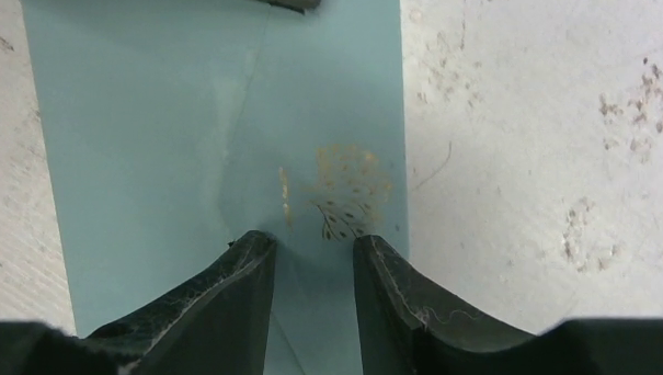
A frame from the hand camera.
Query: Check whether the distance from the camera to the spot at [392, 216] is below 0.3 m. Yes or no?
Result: Yes
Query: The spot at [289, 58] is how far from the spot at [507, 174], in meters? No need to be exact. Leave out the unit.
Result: 0.08
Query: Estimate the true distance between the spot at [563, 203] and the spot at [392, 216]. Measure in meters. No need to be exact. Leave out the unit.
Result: 0.06
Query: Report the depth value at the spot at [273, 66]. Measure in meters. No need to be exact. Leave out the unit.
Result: 0.14
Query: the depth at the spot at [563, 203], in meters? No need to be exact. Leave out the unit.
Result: 0.16
